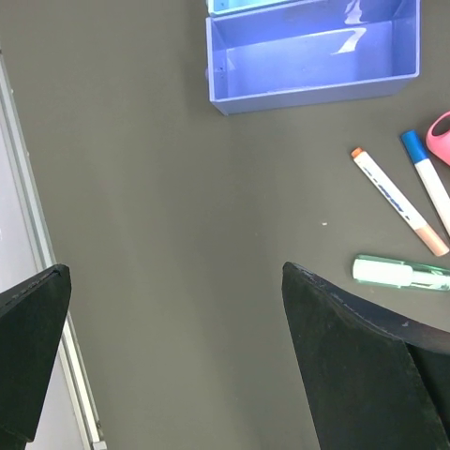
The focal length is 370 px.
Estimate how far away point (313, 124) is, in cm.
37.4
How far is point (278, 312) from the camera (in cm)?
37.9
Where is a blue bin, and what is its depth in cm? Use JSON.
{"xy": [307, 52], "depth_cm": 37.1}
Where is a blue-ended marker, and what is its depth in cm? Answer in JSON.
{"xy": [446, 211], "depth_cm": 32.6}
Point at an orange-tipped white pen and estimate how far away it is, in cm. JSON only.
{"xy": [384, 185], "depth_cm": 34.4}
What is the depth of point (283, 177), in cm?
38.2
